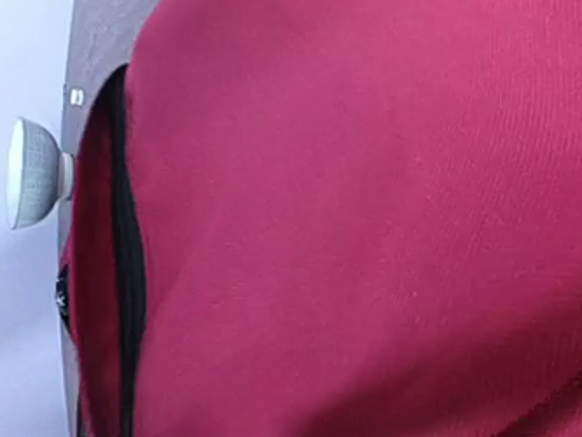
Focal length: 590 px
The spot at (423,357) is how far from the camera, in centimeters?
10.8 cm

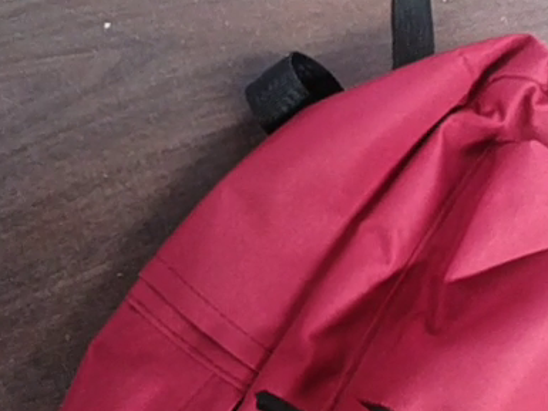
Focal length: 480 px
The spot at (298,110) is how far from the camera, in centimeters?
20.3 cm

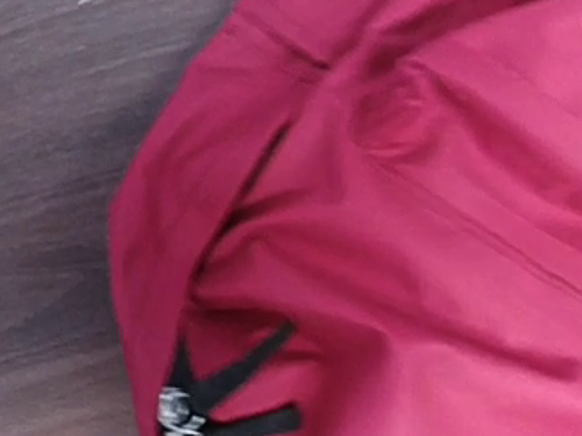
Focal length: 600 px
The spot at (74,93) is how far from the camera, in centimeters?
27.2 cm

